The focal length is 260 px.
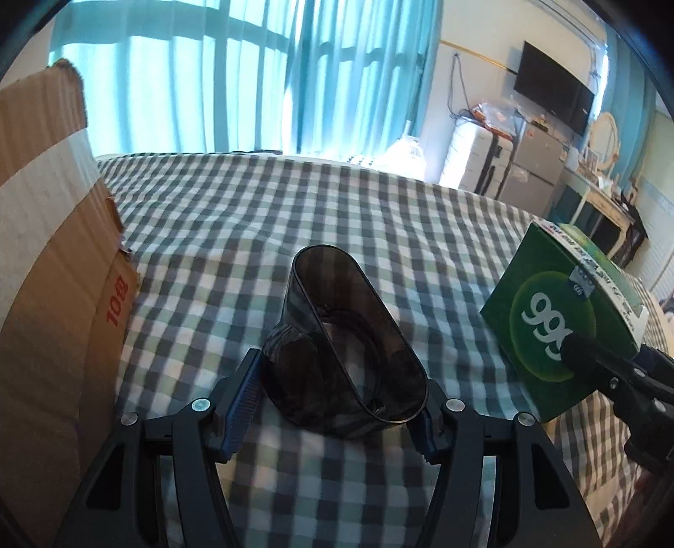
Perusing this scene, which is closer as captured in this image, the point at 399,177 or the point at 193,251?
the point at 193,251

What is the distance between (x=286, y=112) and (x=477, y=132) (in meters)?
1.232

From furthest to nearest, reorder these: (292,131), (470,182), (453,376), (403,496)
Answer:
(292,131)
(470,182)
(453,376)
(403,496)

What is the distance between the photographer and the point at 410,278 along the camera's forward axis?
0.170 metres

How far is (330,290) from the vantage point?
0.404ft

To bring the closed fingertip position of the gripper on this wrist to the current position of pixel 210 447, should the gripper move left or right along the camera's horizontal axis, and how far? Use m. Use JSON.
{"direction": "left", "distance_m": 0.033}

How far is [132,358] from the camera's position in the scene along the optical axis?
4.38 inches

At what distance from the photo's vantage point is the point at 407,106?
1.376m

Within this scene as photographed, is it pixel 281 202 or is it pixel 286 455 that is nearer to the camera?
pixel 286 455

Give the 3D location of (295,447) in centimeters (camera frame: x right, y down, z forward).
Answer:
(-1.4, 6.8, 9.6)

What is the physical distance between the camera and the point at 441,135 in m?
1.411

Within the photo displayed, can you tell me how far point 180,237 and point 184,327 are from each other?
0.263 feet

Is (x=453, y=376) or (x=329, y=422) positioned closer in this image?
(x=329, y=422)

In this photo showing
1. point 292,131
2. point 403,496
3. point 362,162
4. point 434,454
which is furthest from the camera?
point 292,131

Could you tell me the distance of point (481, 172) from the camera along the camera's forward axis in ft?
3.869

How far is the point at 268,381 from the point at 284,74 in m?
1.842

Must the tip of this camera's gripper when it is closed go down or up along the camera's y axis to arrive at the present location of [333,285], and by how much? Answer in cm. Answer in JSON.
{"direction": "up", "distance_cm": 3.6}

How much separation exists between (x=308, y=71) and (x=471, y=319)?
1.886 metres

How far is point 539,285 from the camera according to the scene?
111 mm

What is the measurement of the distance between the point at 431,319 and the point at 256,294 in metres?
0.107

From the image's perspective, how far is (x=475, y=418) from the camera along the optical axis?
0.066m

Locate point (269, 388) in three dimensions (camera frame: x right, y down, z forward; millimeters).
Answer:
(-26, 45, 108)

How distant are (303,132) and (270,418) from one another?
1.960 metres

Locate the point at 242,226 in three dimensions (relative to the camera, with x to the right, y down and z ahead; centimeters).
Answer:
(-6.4, -4.7, 18.5)

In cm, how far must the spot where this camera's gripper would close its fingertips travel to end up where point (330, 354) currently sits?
4.6

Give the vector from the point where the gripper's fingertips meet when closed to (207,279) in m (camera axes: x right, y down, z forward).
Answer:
(-0.076, -0.040, 0.021)

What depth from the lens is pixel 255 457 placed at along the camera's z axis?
0.091m
